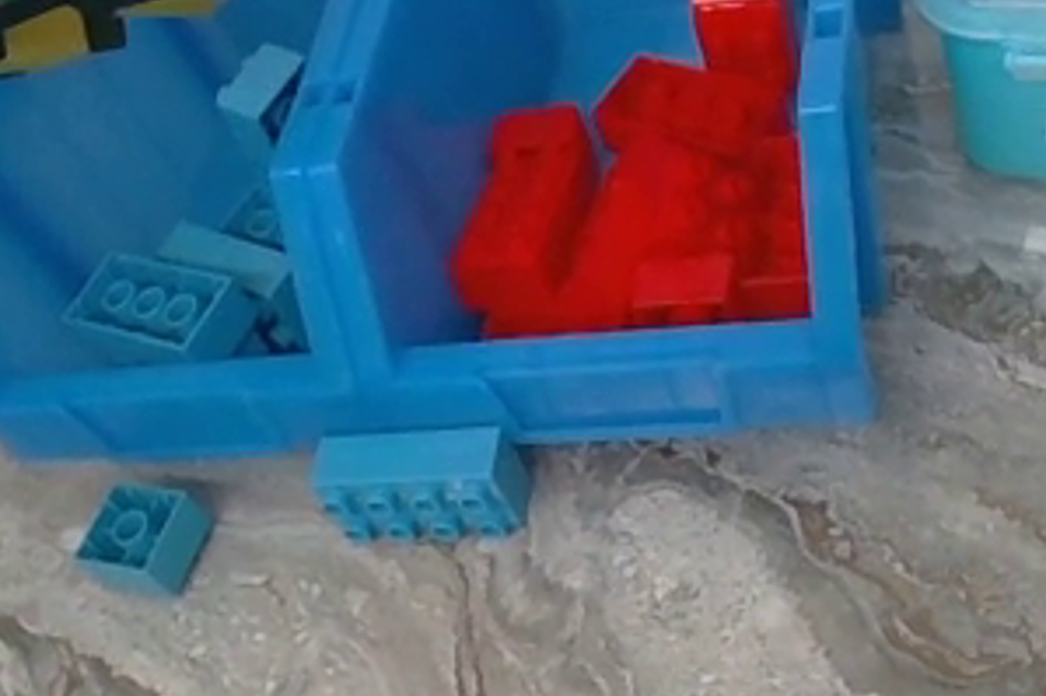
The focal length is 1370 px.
Which way, rightward or leftward in the camera's view, must the short blue brick at (x=145, y=533) be slid to knock into the long blue brick at (x=425, y=480)? -> rightward
If a person looks straight into the lens, is the short blue brick at (x=145, y=533) on their left side relative to the long blue brick at (x=425, y=480)? -> no
